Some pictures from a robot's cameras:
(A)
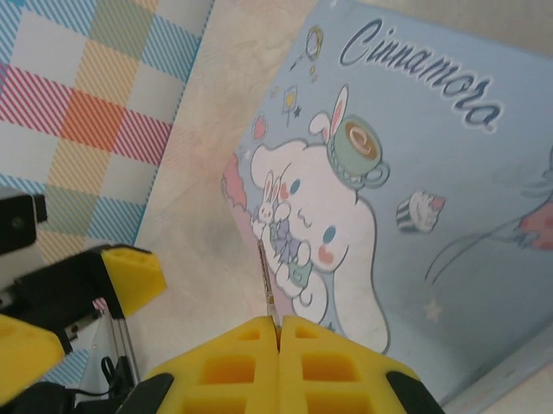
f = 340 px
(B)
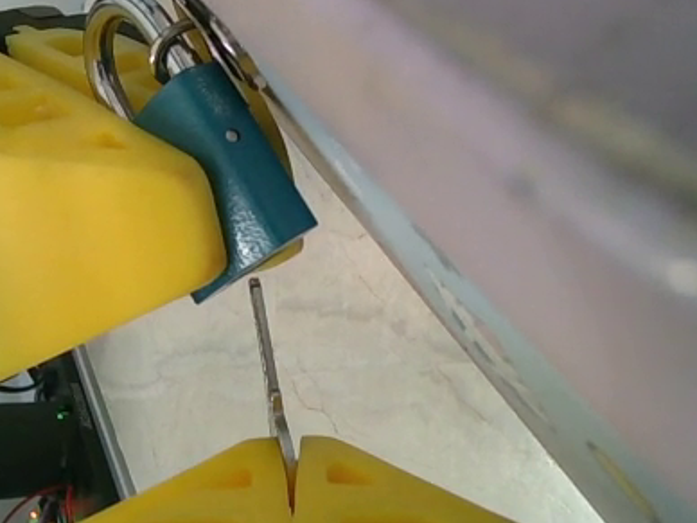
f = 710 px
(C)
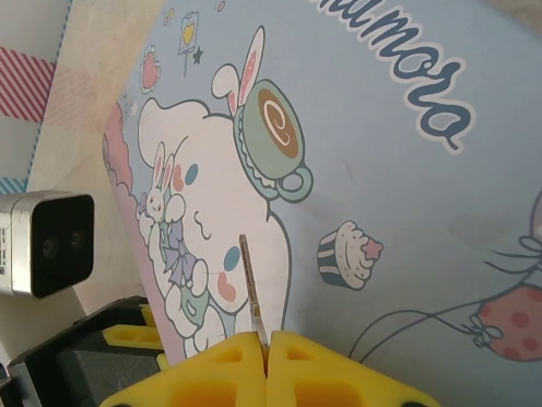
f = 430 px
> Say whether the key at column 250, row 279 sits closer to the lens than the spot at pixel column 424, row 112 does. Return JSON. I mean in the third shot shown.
{"result": false}
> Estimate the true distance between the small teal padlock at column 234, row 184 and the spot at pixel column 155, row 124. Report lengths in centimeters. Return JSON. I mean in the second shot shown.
{"result_cm": 1.5}
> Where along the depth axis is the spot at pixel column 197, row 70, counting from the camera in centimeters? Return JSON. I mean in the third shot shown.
{"result_cm": 14.8}
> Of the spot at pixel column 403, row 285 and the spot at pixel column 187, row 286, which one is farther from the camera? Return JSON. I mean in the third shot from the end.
{"result": "spot at pixel column 187, row 286"}
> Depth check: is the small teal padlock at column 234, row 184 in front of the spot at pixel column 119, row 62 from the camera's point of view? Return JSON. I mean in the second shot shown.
{"result": true}
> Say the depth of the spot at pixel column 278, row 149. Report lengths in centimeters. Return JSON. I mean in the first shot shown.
{"result_cm": 18.0}
